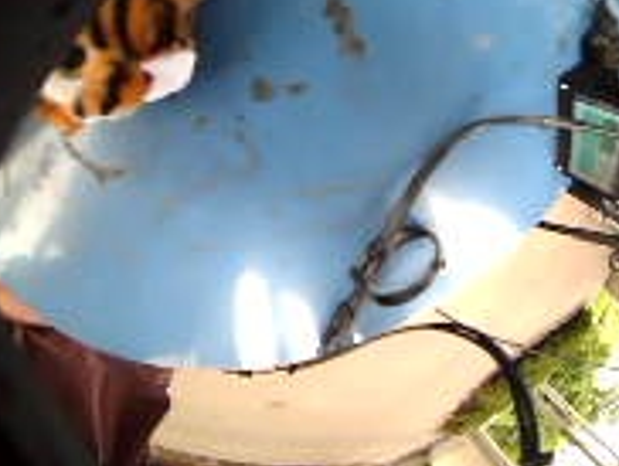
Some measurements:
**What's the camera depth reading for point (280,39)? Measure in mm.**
Approx. 112 millimetres.

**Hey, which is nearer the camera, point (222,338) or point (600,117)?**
Point (600,117).

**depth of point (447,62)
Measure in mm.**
Approx. 127 millimetres.

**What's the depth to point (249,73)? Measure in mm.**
Approx. 122 millimetres.

